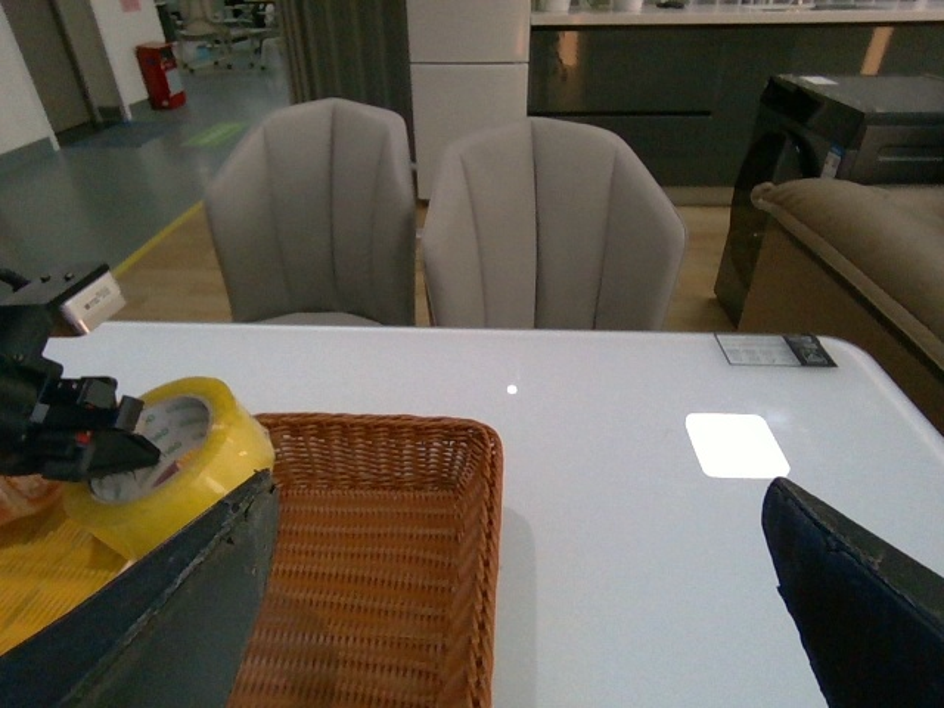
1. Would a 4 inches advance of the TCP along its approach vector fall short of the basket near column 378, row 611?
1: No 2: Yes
2
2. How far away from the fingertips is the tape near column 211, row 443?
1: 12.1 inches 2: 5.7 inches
1
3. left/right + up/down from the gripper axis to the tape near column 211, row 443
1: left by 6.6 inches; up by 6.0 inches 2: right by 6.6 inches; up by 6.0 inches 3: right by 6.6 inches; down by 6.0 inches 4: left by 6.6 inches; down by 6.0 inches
4
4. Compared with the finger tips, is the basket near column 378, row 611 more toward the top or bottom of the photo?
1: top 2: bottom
2
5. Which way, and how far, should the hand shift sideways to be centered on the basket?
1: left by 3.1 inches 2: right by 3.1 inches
1
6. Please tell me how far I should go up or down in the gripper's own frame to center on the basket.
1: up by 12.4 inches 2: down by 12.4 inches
2
